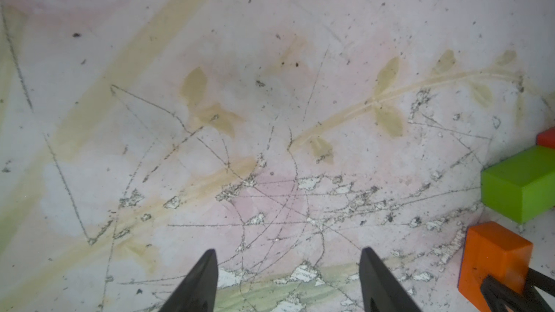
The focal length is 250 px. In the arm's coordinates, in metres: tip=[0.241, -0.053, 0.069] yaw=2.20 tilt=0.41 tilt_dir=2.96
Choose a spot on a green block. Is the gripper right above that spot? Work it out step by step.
Green block: pixel (531, 181)
Going straight down, the gripper lands at: (261, 195)
Offset right in the picture: about 0.182 m
Offset up in the picture: about -0.003 m
Picture right, in the arm's axes = (cos(yaw), sin(yaw)) = (cos(2.20), sin(2.20)) = (-0.589, 0.808)
Picture up, in the arm's axes = (-sin(yaw), cos(yaw)) = (-0.808, -0.589)
Move = offset right * picture right + offset up * picture up = 0.182 * (-0.589, 0.808) + (-0.003) * (-0.808, -0.589) = (-0.105, 0.149) m
Goal = tip + move = (0.241, -0.053) + (-0.105, 0.149) = (0.136, 0.096) m
Length of the move = sqrt((-0.105)^2 + 0.149^2) = 0.182 m
Lined up (within 0.02 m)? 0.182 >= 0.02, so no
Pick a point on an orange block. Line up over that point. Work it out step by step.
Orange block: pixel (496, 251)
Going straight down, the gripper lands at: (261, 195)
Offset right in the picture: about 0.170 m
Offset up in the picture: about -0.055 m
Picture right, in the arm's axes = (cos(yaw), sin(yaw)) = (cos(2.20), sin(2.20)) = (-0.589, 0.808)
Picture up, in the arm's axes = (-sin(yaw), cos(yaw)) = (-0.808, -0.589)
Move = offset right * picture right + offset up * picture up = 0.170 * (-0.589, 0.808) + (-0.055) * (-0.808, -0.589) = (-0.056, 0.170) m
Goal = tip + move = (0.241, -0.053) + (-0.056, 0.170) = (0.185, 0.117) m
Length of the move = sqrt((-0.056)^2 + 0.170^2) = 0.179 m
Lined up before the move (within 0.02 m)? 0.179 >= 0.02, so no
